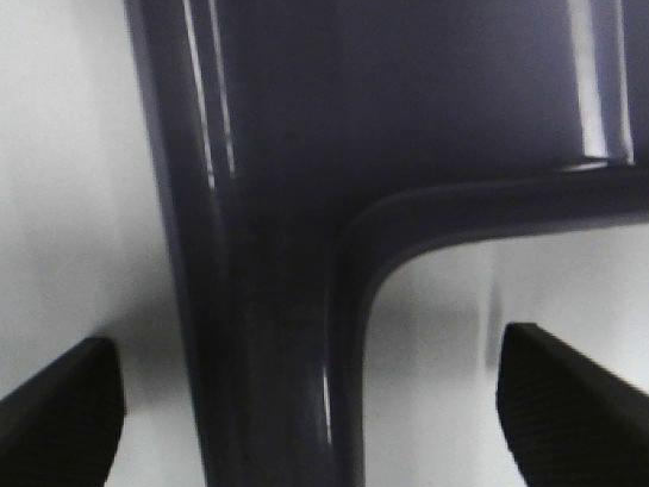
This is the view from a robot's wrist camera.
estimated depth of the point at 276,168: 12.0cm
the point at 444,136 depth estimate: 12.2cm
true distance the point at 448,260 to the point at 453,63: 4.3cm
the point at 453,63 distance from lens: 11.7cm
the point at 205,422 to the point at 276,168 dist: 6.3cm
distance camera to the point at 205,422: 14.0cm
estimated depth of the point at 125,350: 13.4cm
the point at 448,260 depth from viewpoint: 13.4cm
